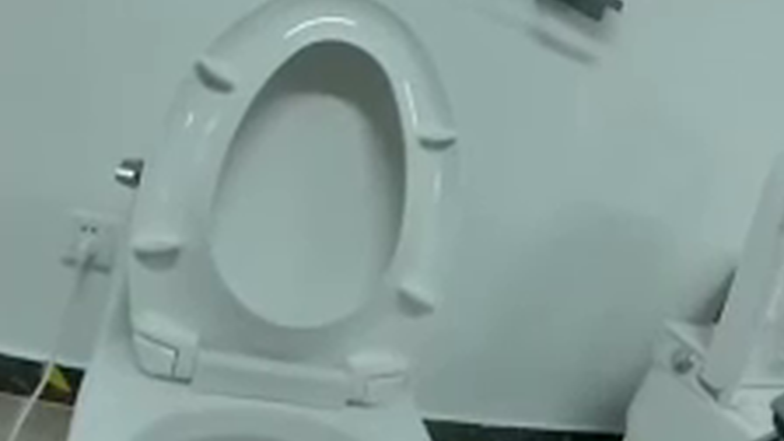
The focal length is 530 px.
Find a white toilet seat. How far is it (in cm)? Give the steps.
Position in the image: (194, 320)
Edges: (145, 175), (447, 214)
Size in the image = √((447 - 145)² + (214 - 175)²) = 305 px
Actual size ≈ 33.3 cm
Distance = focal length × actual size / size in the image = 530 × 33.3 / 305 = 57.9 cm
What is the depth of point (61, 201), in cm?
82.9
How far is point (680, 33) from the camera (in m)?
1.01
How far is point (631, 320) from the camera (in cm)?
123.5
